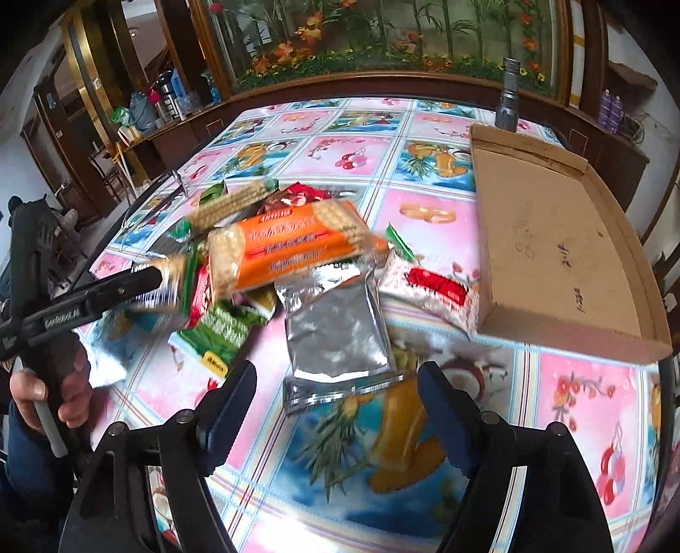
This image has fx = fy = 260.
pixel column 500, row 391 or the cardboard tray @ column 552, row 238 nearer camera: pixel column 500, row 391
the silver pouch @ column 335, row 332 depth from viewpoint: 0.146 meters
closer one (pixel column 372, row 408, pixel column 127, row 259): pixel column 372, row 408
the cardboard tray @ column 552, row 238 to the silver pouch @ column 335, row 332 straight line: 0.229 meters
